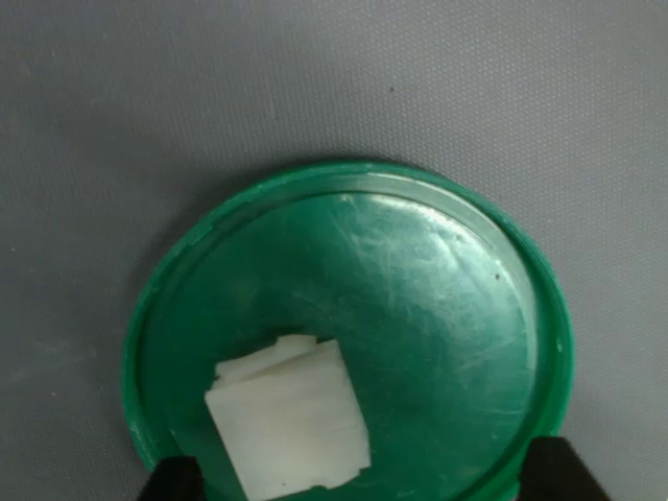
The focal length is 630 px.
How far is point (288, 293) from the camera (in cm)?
12.4
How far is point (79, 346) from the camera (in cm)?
12.9
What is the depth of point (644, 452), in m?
0.146
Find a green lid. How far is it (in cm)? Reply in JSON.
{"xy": [379, 256], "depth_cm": 12.3}
